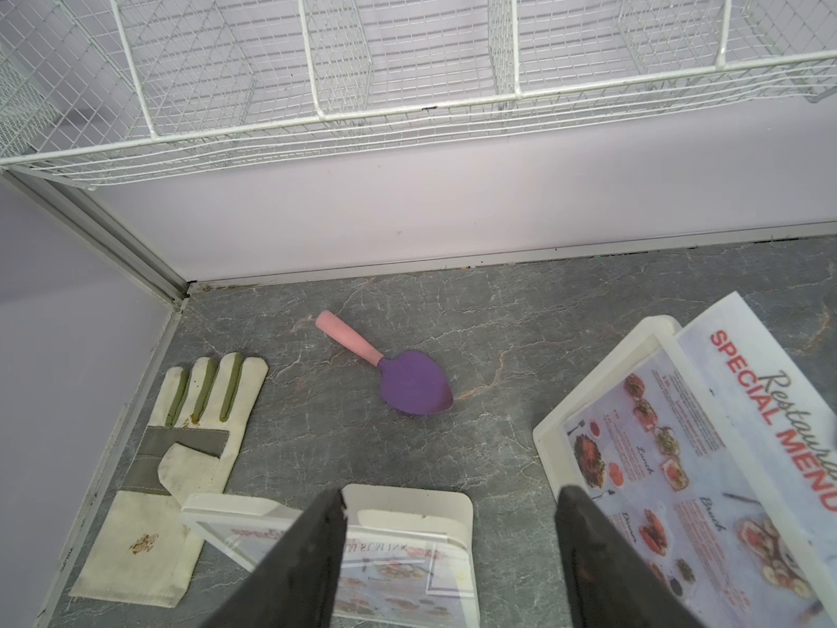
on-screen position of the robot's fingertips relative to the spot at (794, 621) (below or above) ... above
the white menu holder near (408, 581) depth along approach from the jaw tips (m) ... 0.060
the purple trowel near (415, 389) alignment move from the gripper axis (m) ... 0.033 left, 0.191 down
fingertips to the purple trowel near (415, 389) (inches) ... 13.6
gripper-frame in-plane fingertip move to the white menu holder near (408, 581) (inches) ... 0.8 left, 5.8 down
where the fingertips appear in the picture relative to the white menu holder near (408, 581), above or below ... above
